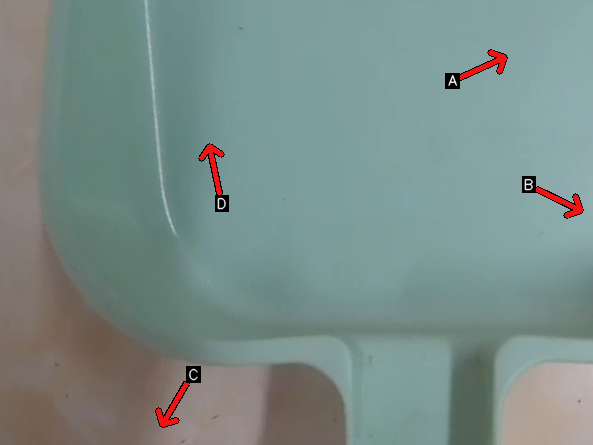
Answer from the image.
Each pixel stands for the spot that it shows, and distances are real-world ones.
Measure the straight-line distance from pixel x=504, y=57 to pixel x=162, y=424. ~11.4 cm
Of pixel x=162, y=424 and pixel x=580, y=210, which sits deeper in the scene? pixel x=162, y=424
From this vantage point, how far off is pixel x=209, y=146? ~12.0 cm
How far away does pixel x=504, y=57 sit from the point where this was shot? ~10.8 cm
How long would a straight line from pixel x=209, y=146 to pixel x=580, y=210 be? ~7.7 cm
